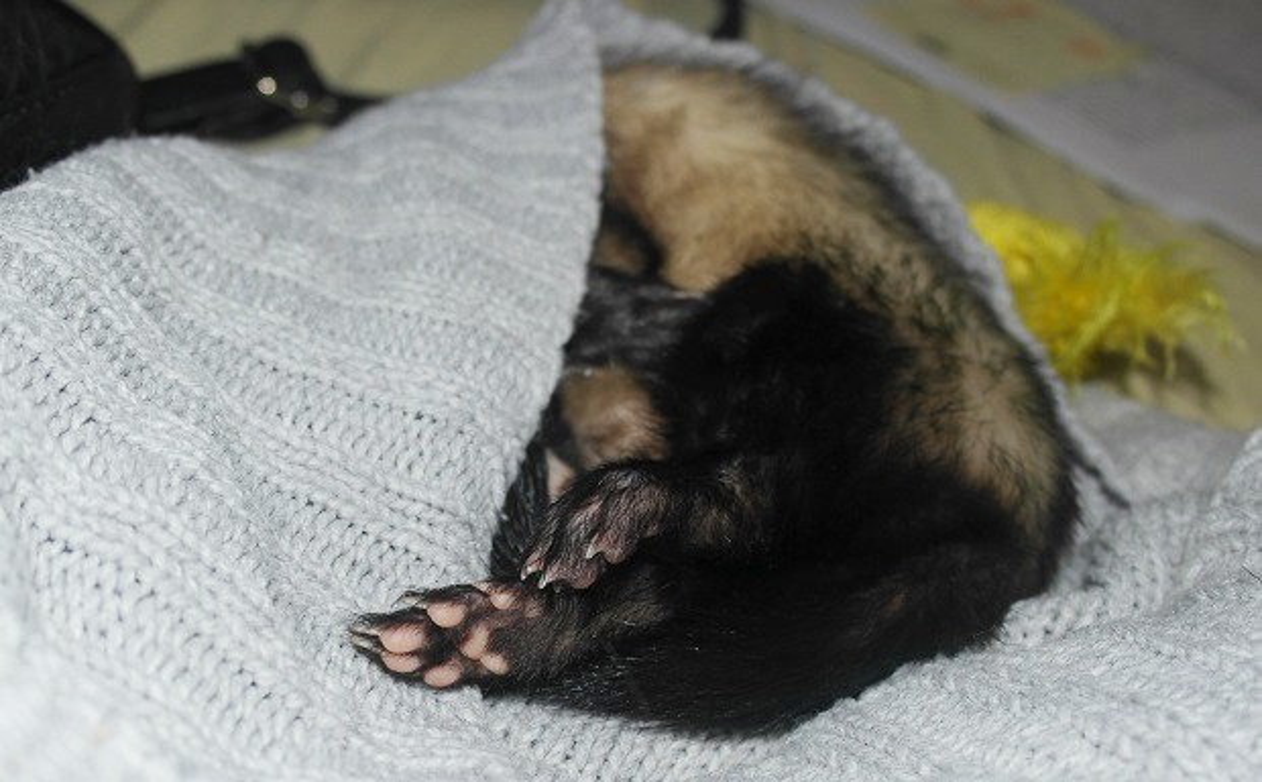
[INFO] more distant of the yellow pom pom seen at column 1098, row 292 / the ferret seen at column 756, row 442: The yellow pom pom
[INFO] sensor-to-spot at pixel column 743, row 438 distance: 19.8 inches
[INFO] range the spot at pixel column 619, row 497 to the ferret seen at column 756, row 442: 2.0 inches
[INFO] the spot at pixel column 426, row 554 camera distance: 18.1 inches
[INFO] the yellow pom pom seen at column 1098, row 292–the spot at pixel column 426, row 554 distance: 9.7 inches
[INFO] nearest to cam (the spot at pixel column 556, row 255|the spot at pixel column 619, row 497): The spot at pixel column 619, row 497
